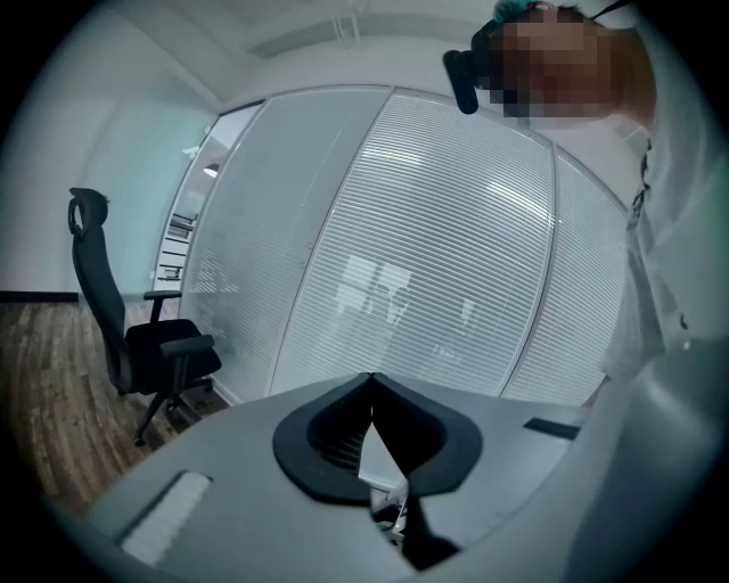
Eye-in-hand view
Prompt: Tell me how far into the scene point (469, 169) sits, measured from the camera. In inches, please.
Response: It's about 26.8 inches away.

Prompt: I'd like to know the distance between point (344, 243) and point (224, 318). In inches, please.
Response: The distance is about 36.2 inches.

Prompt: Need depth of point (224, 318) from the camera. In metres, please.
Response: Roughly 0.923 metres.

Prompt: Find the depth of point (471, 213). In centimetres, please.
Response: Its depth is about 68.1 centimetres.

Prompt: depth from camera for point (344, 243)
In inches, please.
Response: Depth: 30.7 inches.

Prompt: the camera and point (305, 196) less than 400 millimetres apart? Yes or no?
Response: No

